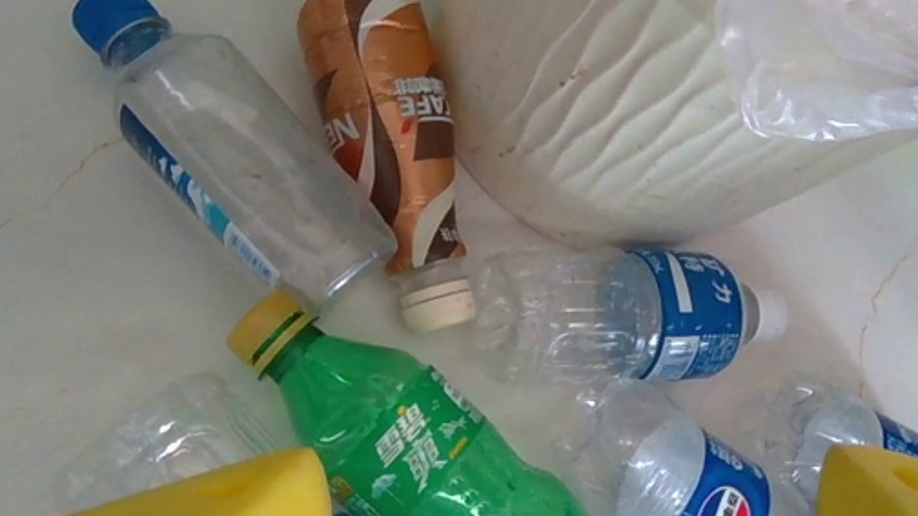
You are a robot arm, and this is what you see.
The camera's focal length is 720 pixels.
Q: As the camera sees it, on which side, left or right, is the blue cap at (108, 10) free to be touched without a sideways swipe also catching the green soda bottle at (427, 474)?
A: left
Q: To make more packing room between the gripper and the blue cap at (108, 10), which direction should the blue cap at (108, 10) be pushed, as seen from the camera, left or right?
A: left
